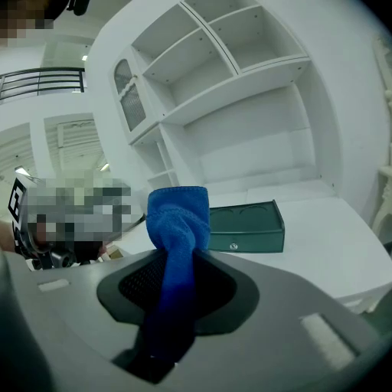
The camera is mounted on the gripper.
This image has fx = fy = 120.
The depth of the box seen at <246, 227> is 288 mm.
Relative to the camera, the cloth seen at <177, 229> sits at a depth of 107 mm.
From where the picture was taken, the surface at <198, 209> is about 120 mm away.
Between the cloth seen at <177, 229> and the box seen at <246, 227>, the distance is 239 mm.
